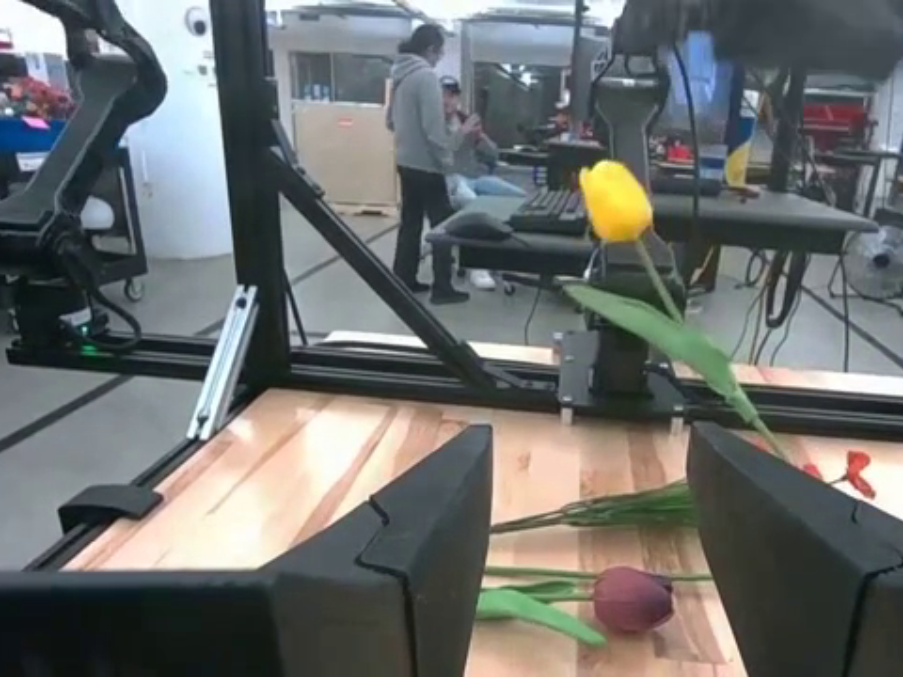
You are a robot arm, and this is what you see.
### What's the end-effector-frame vertical offset between the gripper's line and the dark tulip?
Looking through the wrist camera, the vertical separation between the gripper's forward line and the dark tulip is 200 millimetres down.

### What planar nudge makes the fingers point straight at the leaf seen at x=505, y=604?
To face the leaf seen at x=505, y=604 head-on, the hand should translate 27 millimetres to the left and 207 millimetres down.

### Along the approach axis only, how far from the fingertips to the leaf seen at x=505, y=604?
Moving straight along its axis, the tool tip reaches the level of the leaf seen at x=505, y=604 after 176 millimetres.

### Determine the axial distance between the fingertips and the dark tulip.
Counting only the direction the gripper points, the dark tulip is ahead of the jaw tips by 177 millimetres.

